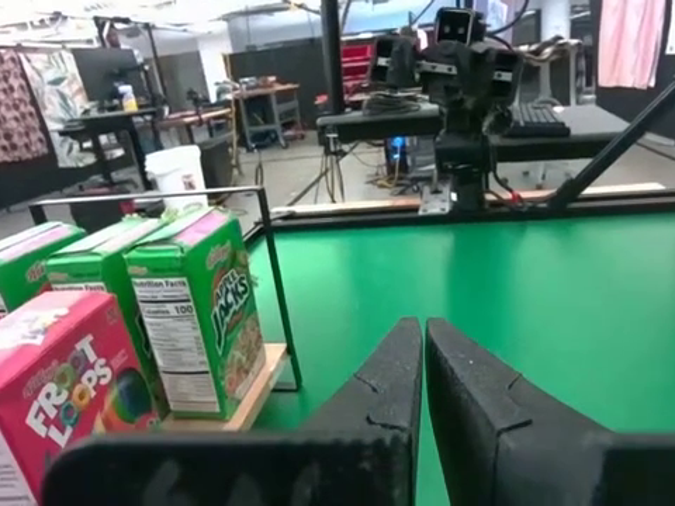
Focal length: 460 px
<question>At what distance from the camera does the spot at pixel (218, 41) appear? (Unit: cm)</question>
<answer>538 centimetres</answer>
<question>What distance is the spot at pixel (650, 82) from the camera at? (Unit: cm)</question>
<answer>463 centimetres</answer>
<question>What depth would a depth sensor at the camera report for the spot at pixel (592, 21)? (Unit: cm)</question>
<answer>493 centimetres</answer>
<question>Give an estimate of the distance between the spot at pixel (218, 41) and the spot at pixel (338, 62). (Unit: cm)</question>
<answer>479 centimetres</answer>
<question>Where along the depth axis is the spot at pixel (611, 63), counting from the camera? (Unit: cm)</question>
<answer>500 centimetres</answer>
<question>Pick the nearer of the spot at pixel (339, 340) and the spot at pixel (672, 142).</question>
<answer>the spot at pixel (339, 340)</answer>
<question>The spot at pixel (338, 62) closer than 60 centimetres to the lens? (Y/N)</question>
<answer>N</answer>
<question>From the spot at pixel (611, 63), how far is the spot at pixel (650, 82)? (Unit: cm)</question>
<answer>55 centimetres</answer>
